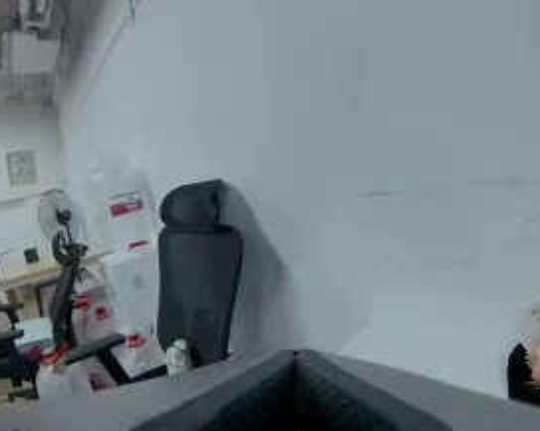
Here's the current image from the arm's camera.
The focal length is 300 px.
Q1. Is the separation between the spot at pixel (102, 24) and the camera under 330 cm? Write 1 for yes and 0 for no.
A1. 1

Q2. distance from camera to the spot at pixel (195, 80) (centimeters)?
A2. About 102.6 cm

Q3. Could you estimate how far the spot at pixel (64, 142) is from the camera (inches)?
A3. About 150.7 in

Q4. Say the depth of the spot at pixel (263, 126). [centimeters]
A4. About 81.5 cm

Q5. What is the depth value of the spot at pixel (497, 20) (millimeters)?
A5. About 352 mm

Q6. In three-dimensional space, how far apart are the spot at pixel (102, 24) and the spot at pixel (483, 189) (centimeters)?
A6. About 244.9 cm

